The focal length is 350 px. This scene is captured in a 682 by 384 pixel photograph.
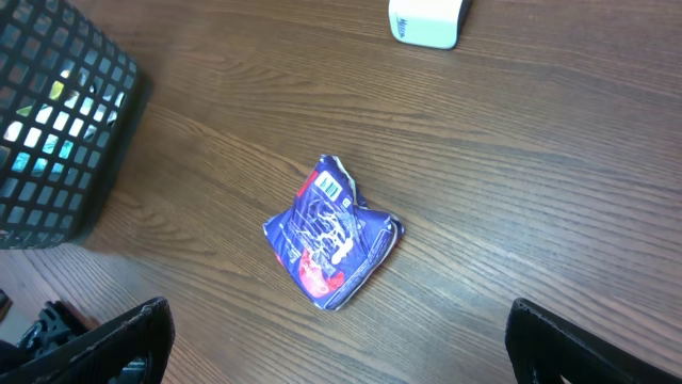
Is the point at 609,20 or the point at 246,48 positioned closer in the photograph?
the point at 609,20

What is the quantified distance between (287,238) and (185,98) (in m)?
0.364

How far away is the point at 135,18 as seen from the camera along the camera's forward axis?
2.371 feet

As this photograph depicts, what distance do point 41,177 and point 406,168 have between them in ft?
1.802

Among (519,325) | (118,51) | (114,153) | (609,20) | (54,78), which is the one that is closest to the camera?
(519,325)

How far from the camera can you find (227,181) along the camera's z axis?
516mm

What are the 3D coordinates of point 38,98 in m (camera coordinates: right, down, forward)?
(-0.431, -0.132, 0.493)

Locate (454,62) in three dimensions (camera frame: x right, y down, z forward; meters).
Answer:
(0.150, -0.164, 0.442)

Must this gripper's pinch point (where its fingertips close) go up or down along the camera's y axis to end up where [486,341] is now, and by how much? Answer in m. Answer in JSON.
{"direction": "down", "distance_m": 0.118}

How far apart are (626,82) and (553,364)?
1.375 ft

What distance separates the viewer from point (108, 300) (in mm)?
536

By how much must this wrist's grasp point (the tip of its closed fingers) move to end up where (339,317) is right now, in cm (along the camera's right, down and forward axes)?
(0.2, 11.4, 30.8)

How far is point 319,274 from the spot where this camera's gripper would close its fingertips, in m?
0.276

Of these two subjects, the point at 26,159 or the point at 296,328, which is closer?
the point at 296,328

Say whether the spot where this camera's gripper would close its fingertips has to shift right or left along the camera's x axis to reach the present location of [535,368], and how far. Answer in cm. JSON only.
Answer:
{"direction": "right", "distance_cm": 4.8}

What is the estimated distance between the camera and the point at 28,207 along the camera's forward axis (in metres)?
0.520

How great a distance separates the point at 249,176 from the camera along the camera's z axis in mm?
503

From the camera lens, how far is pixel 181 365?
0.459 m

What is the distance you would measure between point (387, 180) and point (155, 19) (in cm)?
61.1

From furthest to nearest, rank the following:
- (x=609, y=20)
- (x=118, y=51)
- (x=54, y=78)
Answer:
(x=118, y=51), (x=54, y=78), (x=609, y=20)

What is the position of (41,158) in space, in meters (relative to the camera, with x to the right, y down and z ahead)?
(-0.451, -0.048, 0.520)

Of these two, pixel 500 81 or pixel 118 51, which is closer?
pixel 500 81

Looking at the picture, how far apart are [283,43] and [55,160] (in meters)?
0.404

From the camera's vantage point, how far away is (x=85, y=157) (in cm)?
57.7

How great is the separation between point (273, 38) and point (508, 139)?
0.396 meters

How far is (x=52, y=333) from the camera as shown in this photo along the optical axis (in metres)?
0.520

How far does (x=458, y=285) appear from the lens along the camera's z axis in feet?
1.206
